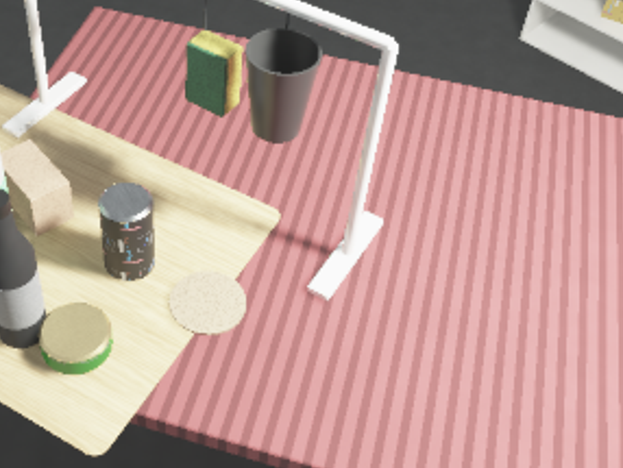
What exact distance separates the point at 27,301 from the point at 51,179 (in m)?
0.208

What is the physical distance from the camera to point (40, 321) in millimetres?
1014

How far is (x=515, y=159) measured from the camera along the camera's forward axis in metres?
1.340

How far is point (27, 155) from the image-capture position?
44.82 inches

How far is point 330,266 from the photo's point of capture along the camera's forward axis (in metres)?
1.148

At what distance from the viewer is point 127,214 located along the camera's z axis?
1023 millimetres

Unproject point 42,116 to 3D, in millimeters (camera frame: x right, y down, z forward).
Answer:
(-406, -177, 1287)

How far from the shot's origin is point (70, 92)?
132.6cm

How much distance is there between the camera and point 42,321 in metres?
1.020

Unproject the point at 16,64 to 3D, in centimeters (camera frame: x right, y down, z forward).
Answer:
(-90.1, -51.8, 258.3)

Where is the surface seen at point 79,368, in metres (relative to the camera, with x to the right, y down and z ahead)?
(-0.267, 0.156, 1.000)

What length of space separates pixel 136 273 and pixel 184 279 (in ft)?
0.205

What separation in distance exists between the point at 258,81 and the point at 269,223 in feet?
0.999

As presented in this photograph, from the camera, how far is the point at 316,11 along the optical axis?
3.057 feet

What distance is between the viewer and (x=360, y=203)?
1088mm
